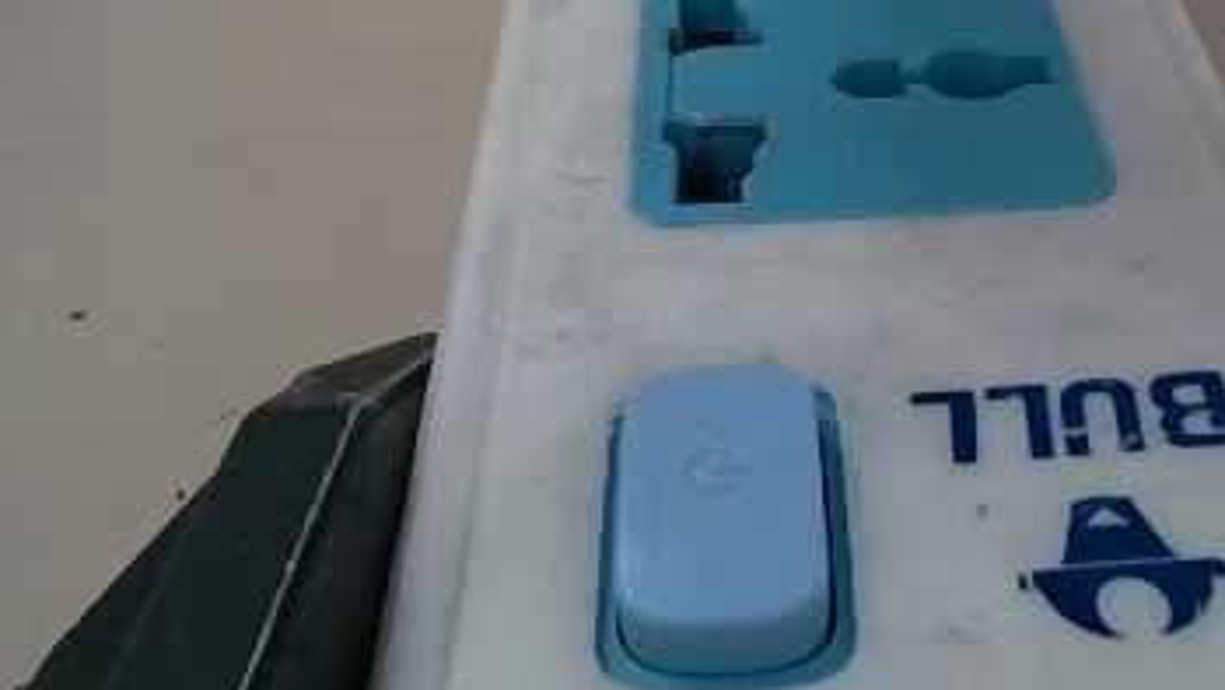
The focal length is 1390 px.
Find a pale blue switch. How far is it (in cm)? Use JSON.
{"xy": [722, 569], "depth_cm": 6.6}
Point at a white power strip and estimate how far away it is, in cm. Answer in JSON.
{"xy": [925, 162], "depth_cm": 9.1}
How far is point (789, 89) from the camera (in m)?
0.10
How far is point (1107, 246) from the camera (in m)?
0.08
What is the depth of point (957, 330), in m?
0.08
